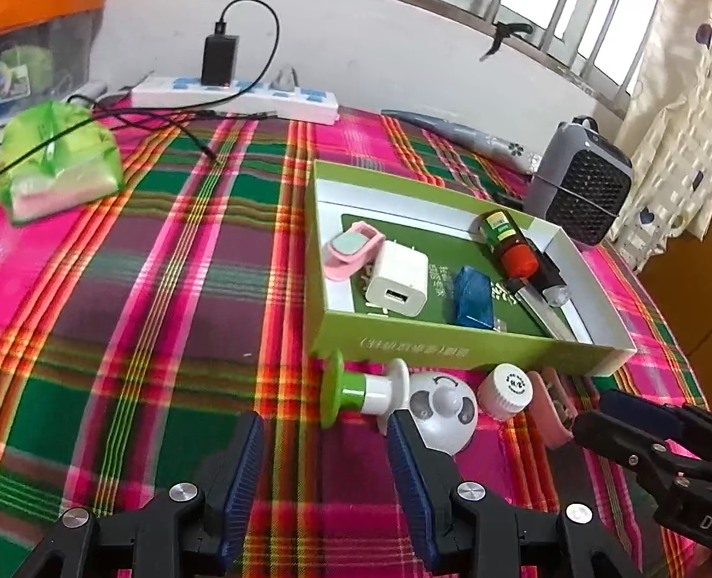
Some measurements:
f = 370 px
Question: Is the spot at pixel [95, 149] farther from the camera than the spot at pixel [550, 546], or is it the other way around?
Answer: spot at pixel [95, 149]

Question: The spot at pixel [535, 202] is how far from the camera (centimeters)? Leave out the unit.
Answer: 35.6

Question: Give me the depth of the spot at pixel [583, 176]. (in centimeters) Leave out the unit.
Answer: 31.8

Question: Going by depth from the camera, is the spot at pixel [35, 510] the nearer one relative to the spot at pixel [446, 177]?
Answer: Yes.

Question: From this vantage point, how far off is the spot at pixel [636, 287] (centimeters)? Leave out the unit.
Answer: 39.9

